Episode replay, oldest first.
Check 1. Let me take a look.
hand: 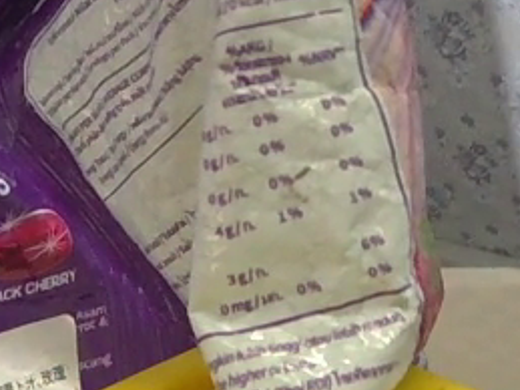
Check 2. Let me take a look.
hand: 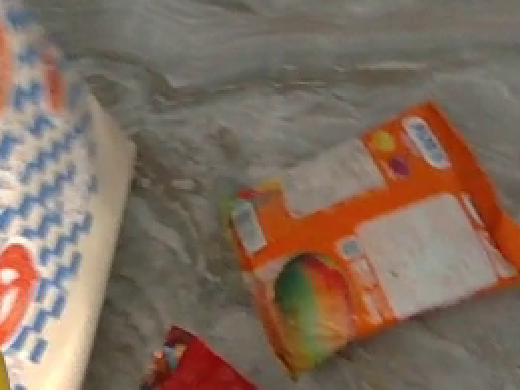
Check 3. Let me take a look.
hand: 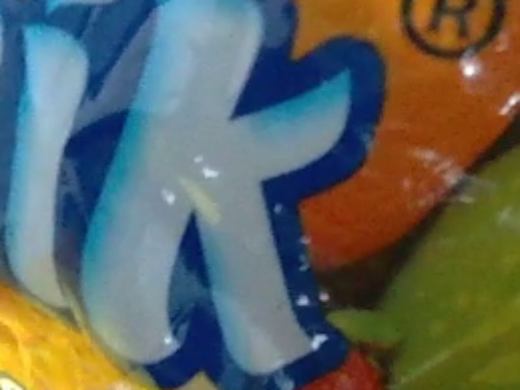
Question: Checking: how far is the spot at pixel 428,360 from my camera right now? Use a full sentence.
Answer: Along the camera's viewing axis, the spot at pixel 428,360 is 6.5 centimeters out.

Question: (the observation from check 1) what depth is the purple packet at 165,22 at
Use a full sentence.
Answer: Along the camera's viewing axis, the purple packet at 165,22 is 8.1 centimeters out.

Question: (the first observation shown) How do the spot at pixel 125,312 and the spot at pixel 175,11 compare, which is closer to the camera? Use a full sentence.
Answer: For the spot at pixel 125,312 versus the spot at pixel 175,11, closer to the camera is the spot at pixel 175,11.

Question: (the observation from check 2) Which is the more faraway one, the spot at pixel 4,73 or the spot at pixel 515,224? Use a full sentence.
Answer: Out of the spot at pixel 4,73 and the spot at pixel 515,224, the one further from the camera is the spot at pixel 515,224.

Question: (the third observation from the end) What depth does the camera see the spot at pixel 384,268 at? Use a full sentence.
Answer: Relative to the camera, the spot at pixel 384,268 sits at a depth of 6.6 centimeters.

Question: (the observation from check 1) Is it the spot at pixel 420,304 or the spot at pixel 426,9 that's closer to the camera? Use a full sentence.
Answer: Looking at the spot at pixel 420,304 and the spot at pixel 426,9, what sits nearer the lens is the spot at pixel 420,304.

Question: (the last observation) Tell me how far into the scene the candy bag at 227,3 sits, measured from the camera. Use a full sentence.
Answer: The distance between the camera and the candy bag at 227,3 comes out to 5.7 centimeters.

